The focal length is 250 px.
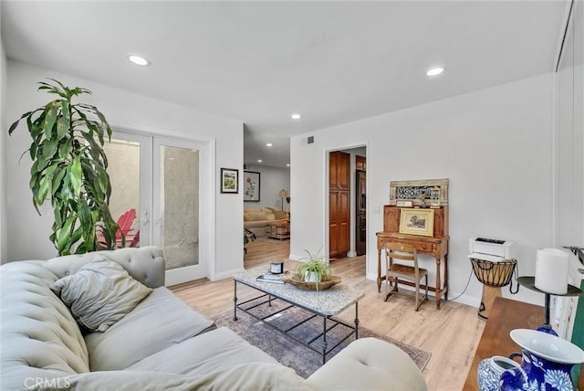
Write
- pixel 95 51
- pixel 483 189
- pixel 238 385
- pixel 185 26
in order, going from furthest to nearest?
pixel 483 189 > pixel 95 51 > pixel 185 26 > pixel 238 385

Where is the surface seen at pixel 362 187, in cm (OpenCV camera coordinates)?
(165, -18, 573)

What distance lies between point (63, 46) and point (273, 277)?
8.86ft

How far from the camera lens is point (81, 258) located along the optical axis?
1.82m

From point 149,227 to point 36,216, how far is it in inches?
42.4

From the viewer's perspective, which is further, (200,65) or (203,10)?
(200,65)

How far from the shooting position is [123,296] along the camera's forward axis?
1661mm

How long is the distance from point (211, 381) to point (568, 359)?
2.99 feet

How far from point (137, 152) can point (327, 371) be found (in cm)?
340

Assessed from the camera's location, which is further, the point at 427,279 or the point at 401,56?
the point at 427,279

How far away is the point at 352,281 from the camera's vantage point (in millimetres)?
3686

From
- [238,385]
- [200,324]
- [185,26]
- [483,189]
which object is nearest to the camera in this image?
[238,385]

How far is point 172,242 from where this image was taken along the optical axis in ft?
11.6

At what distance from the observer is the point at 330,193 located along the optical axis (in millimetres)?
4660

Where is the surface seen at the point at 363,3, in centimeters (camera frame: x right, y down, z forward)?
(46, -124, 159)

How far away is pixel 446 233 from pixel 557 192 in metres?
1.07

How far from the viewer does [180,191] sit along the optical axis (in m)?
3.58

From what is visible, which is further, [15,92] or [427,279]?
[427,279]

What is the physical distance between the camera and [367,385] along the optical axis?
28.6 inches

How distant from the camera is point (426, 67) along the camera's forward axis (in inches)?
92.3

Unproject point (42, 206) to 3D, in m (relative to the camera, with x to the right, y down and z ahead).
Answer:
(-2.49, 0.11, 2.45)

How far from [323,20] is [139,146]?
272 cm

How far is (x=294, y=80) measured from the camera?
263 centimetres
